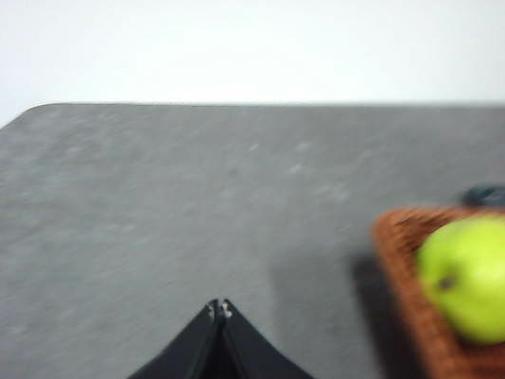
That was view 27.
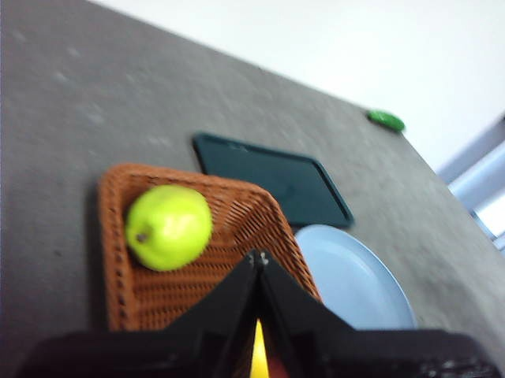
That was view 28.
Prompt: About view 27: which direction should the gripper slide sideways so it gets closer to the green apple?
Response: right

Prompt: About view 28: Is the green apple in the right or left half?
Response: left

